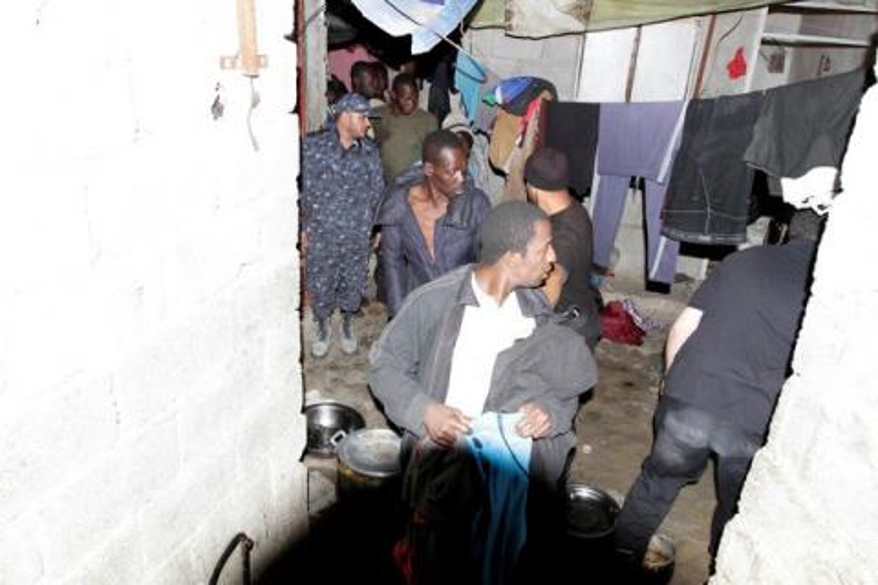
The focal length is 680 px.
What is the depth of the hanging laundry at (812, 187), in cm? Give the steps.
Opposite edges: (781, 191), (836, 191)
True span ≈ 29.8 cm
Span in pixels = 836 - 781 = 55 px
Depth = focal length × true span / span in pixels = 680 × 29.8 / 55 = 368.4 cm
